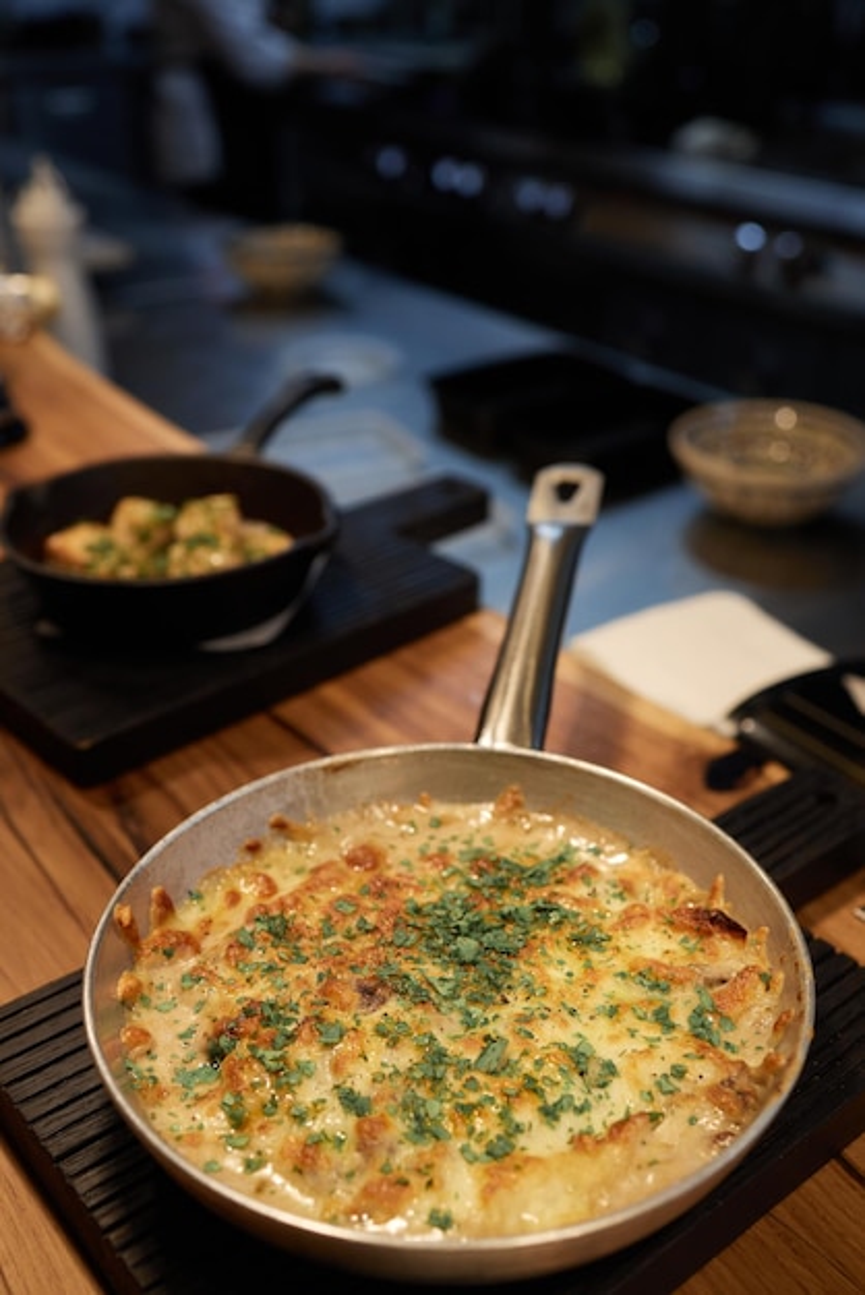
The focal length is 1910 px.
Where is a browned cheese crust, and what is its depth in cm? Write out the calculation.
Position in the image: (452, 1018)
Edge pixels: (129, 1012), (781, 1025)
Apparent size = sqrt((781 - 129)^2 + (1025 - 1012)^2) = 652 px
True size: about 23.5 cm
Depth = focal length * true size / apparent size = 1910 * 23.5 / 652 = 68.8 cm
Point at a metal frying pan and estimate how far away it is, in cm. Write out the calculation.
Position in the image: (468, 782)
Edge pixels: (332, 1260), (599, 478)
Apparent size = sqrt((599 - 332)^2 + (1260 - 478)^2) = 826 px
True size: about 32.1 cm
Depth = focal length * true size / apparent size = 1910 * 32.1 / 826 = 74.2 cm
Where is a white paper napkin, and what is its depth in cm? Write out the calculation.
Position in the image: (700, 654)
Edge pixels: (570, 648), (830, 656)
Apparent size = sqrt((830 - 570)^2 + (656 - 648)^2) = 260 px
True size: about 13.5 cm
Depth = focal length * true size / apparent size = 1910 * 13.5 / 260 = 99.2 cm
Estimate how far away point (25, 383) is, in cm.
131.1
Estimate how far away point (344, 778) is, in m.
0.76
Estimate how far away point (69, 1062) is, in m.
0.71
